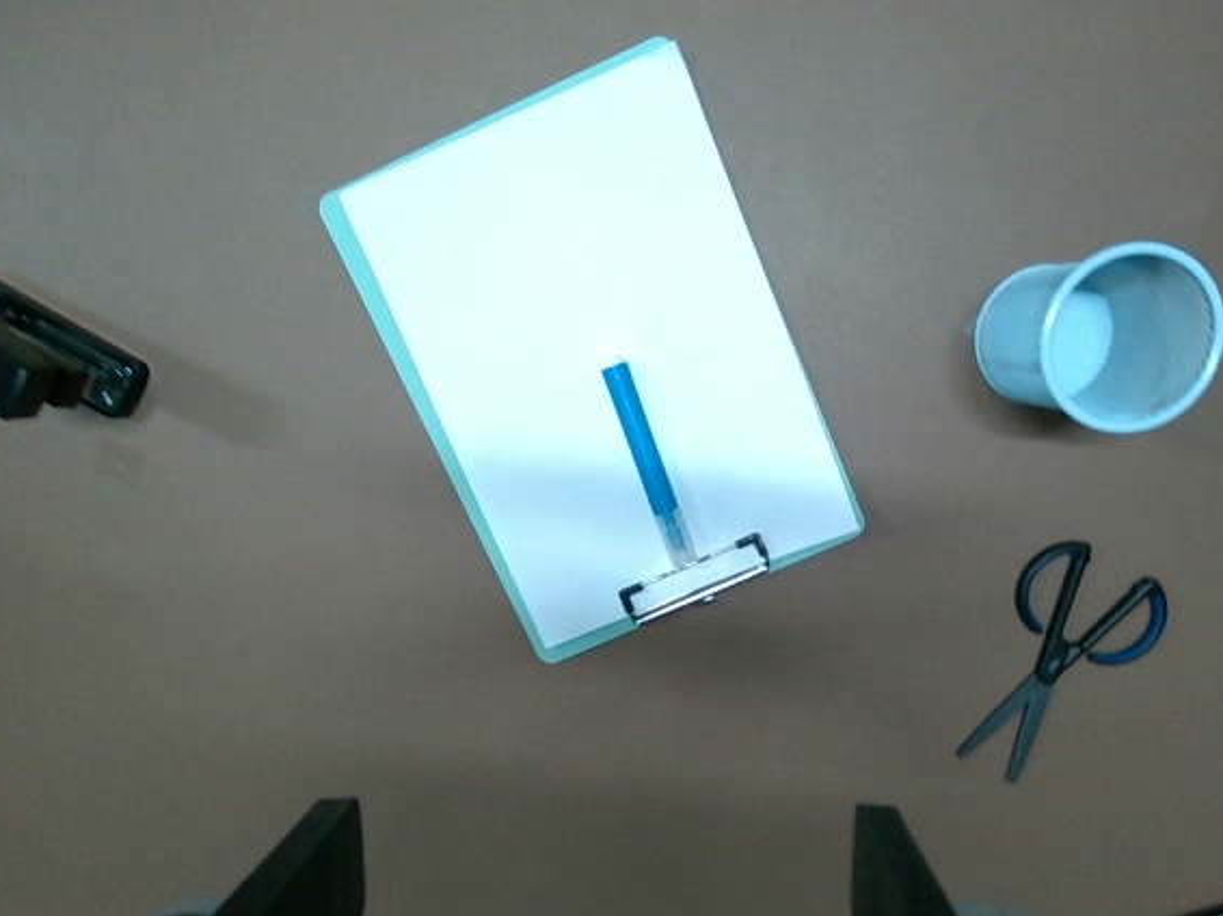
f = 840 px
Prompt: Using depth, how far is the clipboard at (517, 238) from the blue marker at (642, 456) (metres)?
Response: 0.145 metres

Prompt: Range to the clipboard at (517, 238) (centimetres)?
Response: Its depth is about 48.2 centimetres.

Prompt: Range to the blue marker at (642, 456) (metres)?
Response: Roughly 0.497 metres from the viewpoint.

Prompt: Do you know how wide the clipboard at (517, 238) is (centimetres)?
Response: Approximately 22.1 centimetres.

